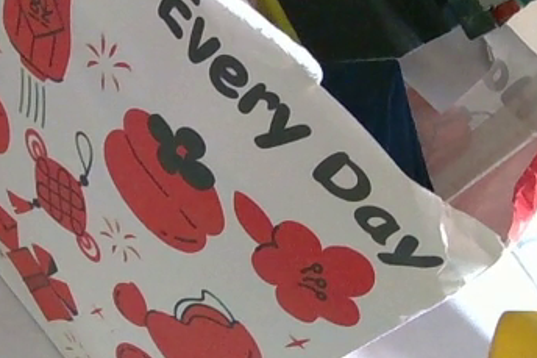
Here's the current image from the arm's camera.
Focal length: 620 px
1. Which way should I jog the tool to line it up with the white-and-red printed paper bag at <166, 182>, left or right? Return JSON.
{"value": "left"}
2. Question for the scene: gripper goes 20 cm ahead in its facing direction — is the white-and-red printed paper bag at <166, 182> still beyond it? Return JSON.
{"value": false}
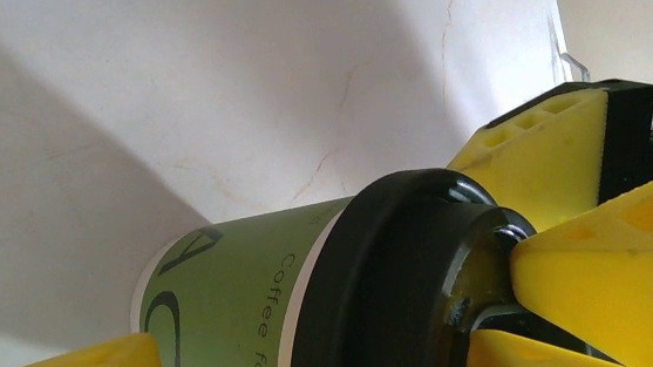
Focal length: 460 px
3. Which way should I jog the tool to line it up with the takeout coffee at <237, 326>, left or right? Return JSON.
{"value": "left"}
